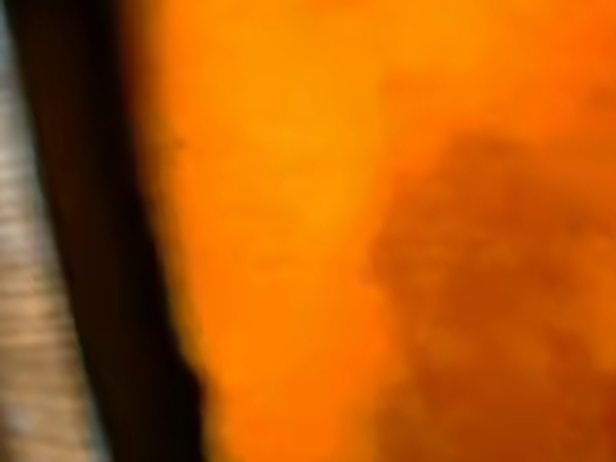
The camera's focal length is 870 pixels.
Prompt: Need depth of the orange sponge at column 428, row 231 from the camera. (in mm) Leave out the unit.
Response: 82

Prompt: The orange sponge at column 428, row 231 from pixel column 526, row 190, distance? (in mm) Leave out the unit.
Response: 10

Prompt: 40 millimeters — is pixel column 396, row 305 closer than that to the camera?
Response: no

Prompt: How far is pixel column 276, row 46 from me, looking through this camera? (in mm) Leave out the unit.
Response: 84

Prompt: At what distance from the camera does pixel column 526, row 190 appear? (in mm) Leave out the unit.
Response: 78

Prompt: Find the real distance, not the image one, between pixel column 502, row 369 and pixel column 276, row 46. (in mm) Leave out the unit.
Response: 38

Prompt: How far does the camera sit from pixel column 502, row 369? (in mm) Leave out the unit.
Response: 82

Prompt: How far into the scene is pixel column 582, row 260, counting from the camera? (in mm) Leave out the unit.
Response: 77

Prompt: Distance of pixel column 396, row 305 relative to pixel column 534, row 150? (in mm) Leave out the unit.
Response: 20

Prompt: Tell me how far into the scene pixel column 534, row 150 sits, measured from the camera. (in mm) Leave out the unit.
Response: 77

